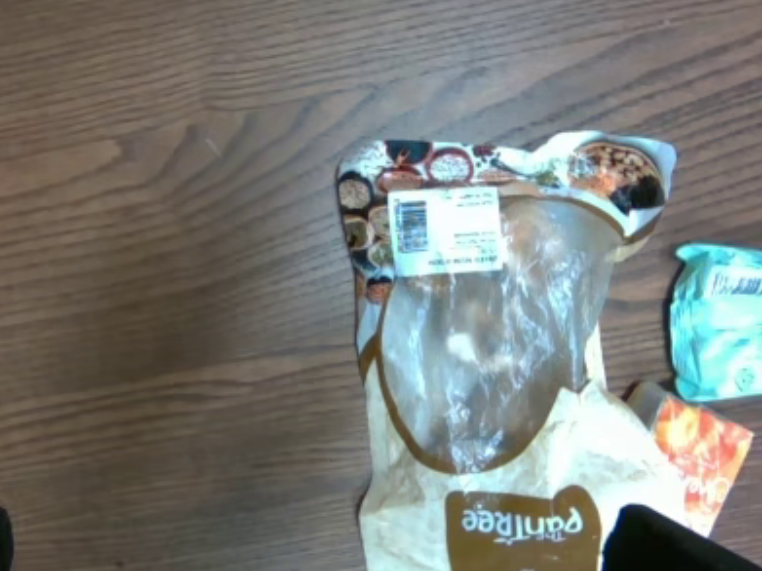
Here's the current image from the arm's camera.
Prompt: By how much, and which way, is the orange packet @ (702, 441) off to the side of the gripper?
Response: right by 7.4 inches

Prompt: How big is the gap between the gripper tips and the teal packet @ (759, 342)?
Response: 11.6 inches

Prompt: Along the approach direction, how far must the gripper still advance to reach the orange packet @ (702, 441)?
Response: 6.5 inches

